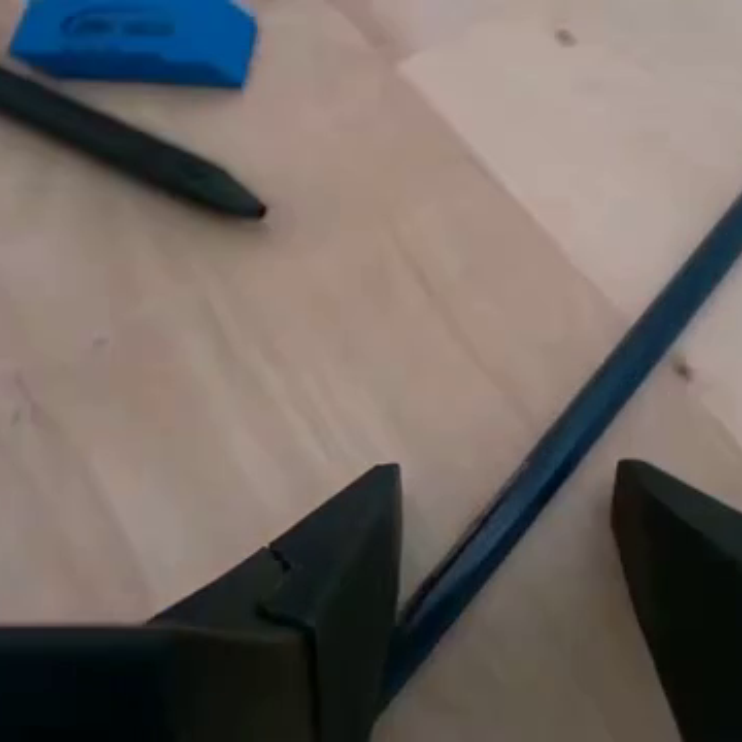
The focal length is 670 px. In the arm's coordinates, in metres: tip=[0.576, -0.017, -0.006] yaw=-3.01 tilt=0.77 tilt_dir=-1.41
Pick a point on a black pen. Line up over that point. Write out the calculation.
Black pen: pixel (50, 126)
Going straight down, the gripper lands at: (507, 487)
Error right in the picture ≈ -0.088 m
Error up in the picture ≈ 0.070 m
Picture right, in the arm's axes = (cos(yaw), sin(yaw)) = (cos(-3.01), sin(-3.01)) = (-0.991, -0.131)
Picture up, in the arm's axes = (-sin(yaw), cos(yaw)) = (0.131, -0.991)
Move = error right · picture right + error up · picture up = -0.088 · (-0.991, -0.131) + 0.070 · (0.131, -0.991) = (0.096, -0.058) m
Target = tip + move = (0.576, -0.017) + (0.096, -0.058) = (0.672, -0.075) m
Distance to move = √(0.096² + (-0.058)²) = 0.112 m
Lined up to begin with (within 0.02 m)? 0.112 ≥ 0.02, so no
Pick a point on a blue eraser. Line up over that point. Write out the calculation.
Blue eraser: pixel (135, 34)
Going straight down, the gripper lands at: (507, 487)
Error right in the picture ≈ -0.074 m
Error up in the picture ≈ 0.092 m
Picture right, in the arm's axes = (cos(yaw), sin(yaw)) = (cos(-3.01), sin(-3.01)) = (-0.991, -0.131)
Picture up, in the arm's axes = (-sin(yaw), cos(yaw)) = (0.131, -0.991)
Move = error right · picture right + error up · picture up = -0.074 · (-0.991, -0.131) + 0.092 · (0.131, -0.991) = (0.085, -0.081) m
Target = tip + move = (0.576, -0.017) + (0.085, -0.081) = (0.661, -0.098) m
Distance to move = √(0.085² + (-0.081)²) = 0.117 m
Lined up to begin with (within 0.02 m)? 0.117 ≥ 0.02, so no
